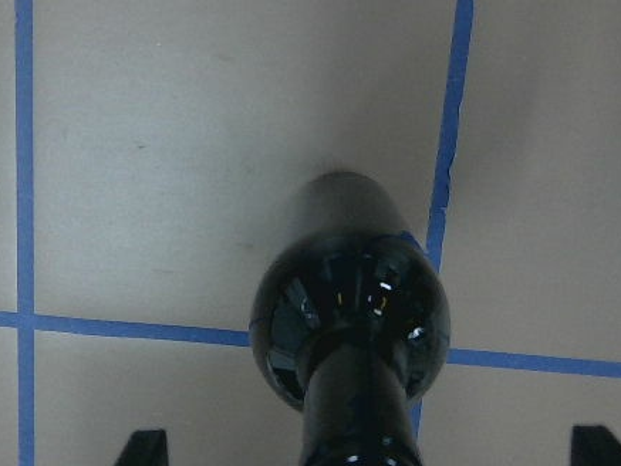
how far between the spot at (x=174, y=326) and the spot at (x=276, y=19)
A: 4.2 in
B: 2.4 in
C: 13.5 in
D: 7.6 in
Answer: D
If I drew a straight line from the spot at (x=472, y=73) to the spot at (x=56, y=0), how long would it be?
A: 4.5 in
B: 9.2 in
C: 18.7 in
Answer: B
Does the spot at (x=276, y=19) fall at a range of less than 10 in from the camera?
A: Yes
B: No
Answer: B
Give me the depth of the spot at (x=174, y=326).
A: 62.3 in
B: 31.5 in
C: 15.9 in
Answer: C
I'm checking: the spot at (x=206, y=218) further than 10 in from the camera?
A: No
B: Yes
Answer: B
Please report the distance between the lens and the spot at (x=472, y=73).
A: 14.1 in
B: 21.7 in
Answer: A
